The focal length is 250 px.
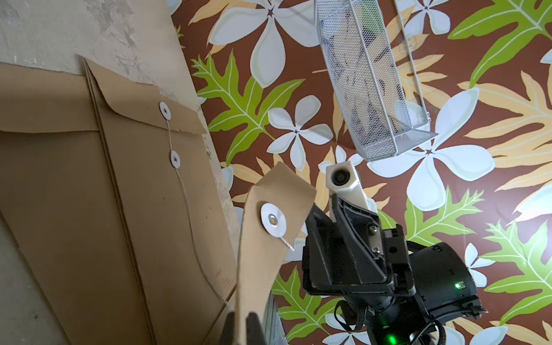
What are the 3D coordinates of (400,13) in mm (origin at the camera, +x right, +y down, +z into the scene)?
(225, -275, 512)

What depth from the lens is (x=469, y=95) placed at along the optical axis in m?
0.527

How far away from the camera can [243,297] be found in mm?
92

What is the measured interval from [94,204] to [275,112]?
1.429ft

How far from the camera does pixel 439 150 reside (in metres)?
0.550

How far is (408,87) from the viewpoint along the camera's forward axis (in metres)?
0.532

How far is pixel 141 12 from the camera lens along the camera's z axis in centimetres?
36.1

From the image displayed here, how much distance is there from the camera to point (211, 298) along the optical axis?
1.073 feet

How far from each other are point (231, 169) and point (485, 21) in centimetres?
54.5

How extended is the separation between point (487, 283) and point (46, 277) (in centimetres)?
78.1

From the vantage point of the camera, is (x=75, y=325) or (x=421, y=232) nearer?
(x=75, y=325)

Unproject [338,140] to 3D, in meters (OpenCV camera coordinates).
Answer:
(0.132, -0.063, 0.567)

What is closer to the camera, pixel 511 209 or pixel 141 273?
pixel 141 273

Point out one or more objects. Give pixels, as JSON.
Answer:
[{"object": "flap disc", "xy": [273, 219]}]

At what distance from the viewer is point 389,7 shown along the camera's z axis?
51.1 centimetres

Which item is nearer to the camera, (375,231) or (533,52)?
(375,231)

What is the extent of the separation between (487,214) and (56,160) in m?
0.723

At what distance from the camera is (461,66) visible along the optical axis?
0.519 m
